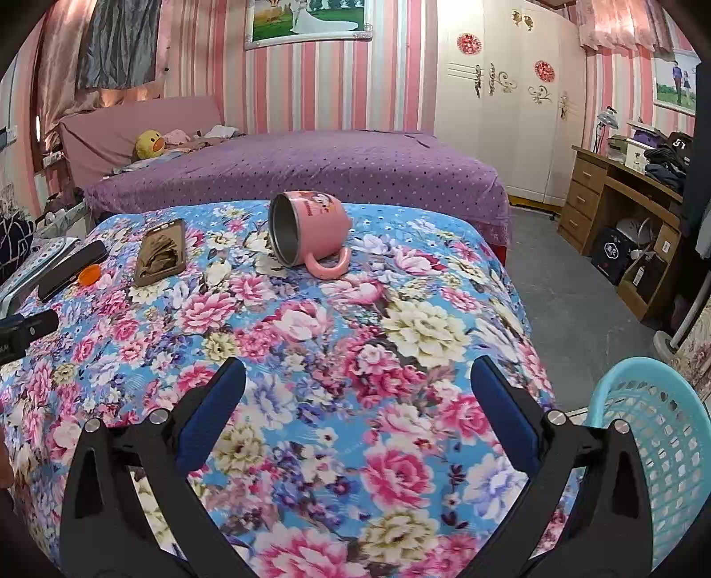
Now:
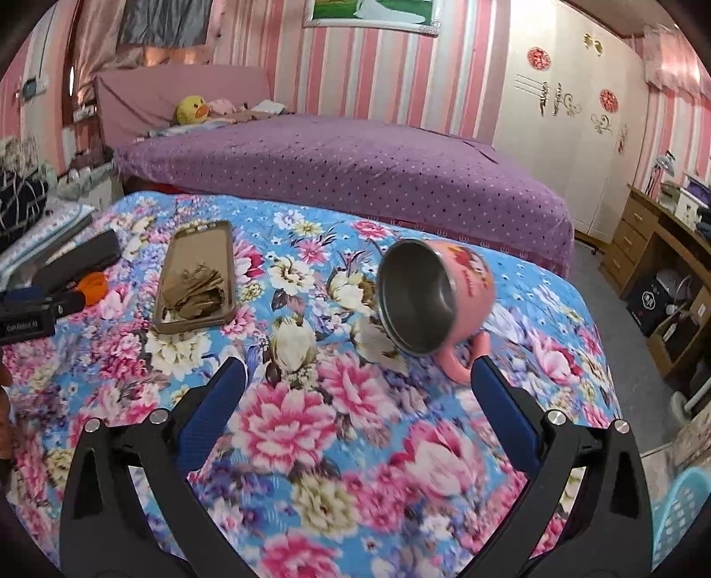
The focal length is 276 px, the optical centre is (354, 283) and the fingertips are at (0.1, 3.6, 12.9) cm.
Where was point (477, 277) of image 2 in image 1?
[317, 204]
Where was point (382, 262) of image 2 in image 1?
[269, 215]
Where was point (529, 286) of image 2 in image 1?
[403, 221]
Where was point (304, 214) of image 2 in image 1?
[234, 205]
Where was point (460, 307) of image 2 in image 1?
[301, 223]
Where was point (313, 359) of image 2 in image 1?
[228, 278]
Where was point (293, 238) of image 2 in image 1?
[224, 220]
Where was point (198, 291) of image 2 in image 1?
[161, 251]
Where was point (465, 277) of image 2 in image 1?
[305, 205]
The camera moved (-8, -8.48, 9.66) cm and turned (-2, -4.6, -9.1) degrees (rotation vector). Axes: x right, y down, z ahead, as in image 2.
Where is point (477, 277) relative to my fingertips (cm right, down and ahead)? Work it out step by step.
Same point in image 1: (317, 204)
Lens distortion: too large to triangulate
Depth by eye ≈ 16.2 cm
Right of the camera ≈ 7.7 cm
Down from the camera ≈ -0.4 cm
Offset = (right, down, depth) - fingertips = (7.7, -0.4, 16.2) - (0.1, 3.6, 12.9) = (7.6, -4.0, 3.3) cm
Between the fingers? no
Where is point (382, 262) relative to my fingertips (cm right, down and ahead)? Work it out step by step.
Same point in image 1: (269, 215)
Lens distortion: too large to triangulate
Depth by eye ≈ 20.2 cm
Right of the camera = (x - centre x) × depth / focal length = (382 - 354) × 20.2 / 276 = 2.0 cm
Down from the camera = (y - centre y) × depth / focal length = (262 - 283) × 20.2 / 276 = -1.5 cm
Offset = (right, down, depth) - fingertips = (2.0, -1.5, 20.2) - (0.1, 3.6, 12.9) = (1.9, -5.1, 7.3) cm
Between the fingers? no
